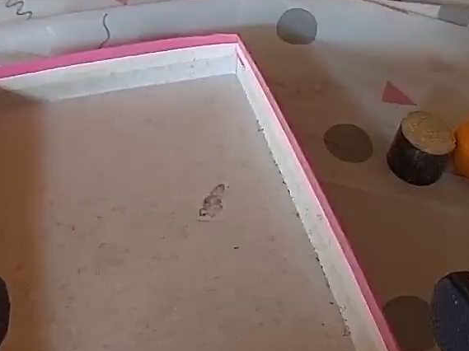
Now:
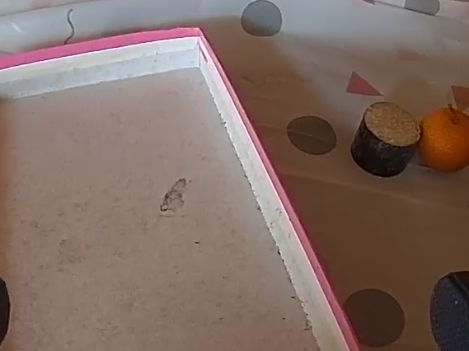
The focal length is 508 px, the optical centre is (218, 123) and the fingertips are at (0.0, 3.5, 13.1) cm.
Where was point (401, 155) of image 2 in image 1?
[436, 164]
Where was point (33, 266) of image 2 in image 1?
[70, 269]
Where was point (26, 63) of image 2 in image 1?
[61, 66]
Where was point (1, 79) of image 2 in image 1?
[35, 81]
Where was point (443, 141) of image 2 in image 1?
out of view
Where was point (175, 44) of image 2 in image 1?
[211, 50]
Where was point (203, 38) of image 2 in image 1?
[240, 44]
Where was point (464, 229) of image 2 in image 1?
out of view
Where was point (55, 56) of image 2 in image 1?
[91, 60]
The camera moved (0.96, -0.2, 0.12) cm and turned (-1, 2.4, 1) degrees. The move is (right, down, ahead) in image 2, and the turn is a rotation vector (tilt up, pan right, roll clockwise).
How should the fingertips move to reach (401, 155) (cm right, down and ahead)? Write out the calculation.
Match in image 1: (436, 164)
Lens distortion: too large to triangulate
Depth by eye ≈ 26.8 cm
Right of the camera ≈ 10.1 cm
Down from the camera ≈ 1.7 cm
Offset = (right, down, depth) − fingertips = (10.1, 1.7, 26.8) − (0.0, 3.5, 13.1) = (10.1, -1.8, 13.7) cm
Between the fingers? no
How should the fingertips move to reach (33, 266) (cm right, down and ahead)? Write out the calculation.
Match in image 1: (70, 269)
Lens distortion: too large to triangulate
Depth by eye ≈ 22.3 cm
Right of the camera ≈ -8.8 cm
Down from the camera ≈ 6.8 cm
Offset = (right, down, depth) − fingertips = (-8.8, 6.8, 22.3) − (0.0, 3.5, 13.1) = (-8.8, 3.3, 9.2) cm
Between the fingers? no
